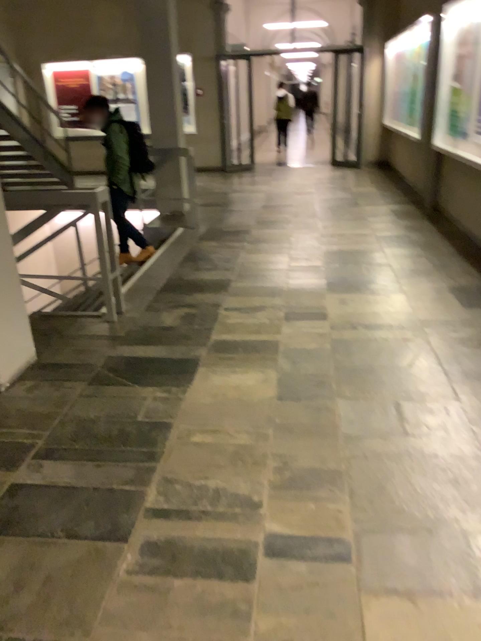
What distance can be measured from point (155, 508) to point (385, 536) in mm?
828

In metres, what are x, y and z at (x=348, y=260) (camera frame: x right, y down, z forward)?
(0.97, -0.47, 4.73)

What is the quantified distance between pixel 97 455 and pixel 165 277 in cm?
247

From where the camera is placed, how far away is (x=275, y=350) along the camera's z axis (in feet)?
10.5

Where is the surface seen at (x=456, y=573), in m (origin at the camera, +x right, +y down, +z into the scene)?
(0.68, 0.81, 1.66)

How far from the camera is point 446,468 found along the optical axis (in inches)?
84.1

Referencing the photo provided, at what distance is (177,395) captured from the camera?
2732 millimetres

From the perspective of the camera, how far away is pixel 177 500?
1998 millimetres

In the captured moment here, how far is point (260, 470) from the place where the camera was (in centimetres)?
213

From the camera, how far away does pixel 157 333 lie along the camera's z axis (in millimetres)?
3461

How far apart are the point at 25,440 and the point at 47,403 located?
315 millimetres

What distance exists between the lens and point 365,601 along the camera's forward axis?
1.58 metres

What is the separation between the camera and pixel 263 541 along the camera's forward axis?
180 centimetres

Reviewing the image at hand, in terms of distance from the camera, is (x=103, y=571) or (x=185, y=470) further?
(x=185, y=470)

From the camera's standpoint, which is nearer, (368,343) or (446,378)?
(446,378)

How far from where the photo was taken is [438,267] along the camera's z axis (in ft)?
14.6

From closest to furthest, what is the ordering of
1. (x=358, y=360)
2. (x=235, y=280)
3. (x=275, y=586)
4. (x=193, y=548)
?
(x=275, y=586)
(x=193, y=548)
(x=358, y=360)
(x=235, y=280)

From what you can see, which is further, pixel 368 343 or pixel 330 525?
pixel 368 343

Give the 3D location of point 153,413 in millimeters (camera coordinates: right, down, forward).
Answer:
(-422, 486, 2580)

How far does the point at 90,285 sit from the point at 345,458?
2.60 metres

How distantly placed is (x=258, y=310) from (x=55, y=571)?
7.70 ft

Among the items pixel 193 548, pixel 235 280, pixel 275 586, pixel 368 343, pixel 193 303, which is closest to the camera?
pixel 275 586

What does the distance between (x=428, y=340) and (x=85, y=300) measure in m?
2.41
